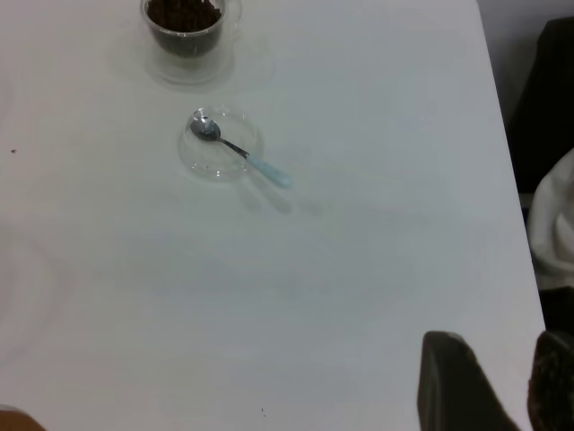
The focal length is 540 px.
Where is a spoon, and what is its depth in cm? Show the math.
Location: (204, 127)
Edges: (194, 119), (286, 188)
Size in pixels = √((286 − 194)² + (188 − 119)²) = 115 px
True size ≈ 12.7 cm
Distance from the camera = focal length × true size ÷ size in pixels = 540 × 12.7 ÷ 115 = 59.6 cm
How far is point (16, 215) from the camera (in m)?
0.513
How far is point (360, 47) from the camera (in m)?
0.665
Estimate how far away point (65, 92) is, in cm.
59.5
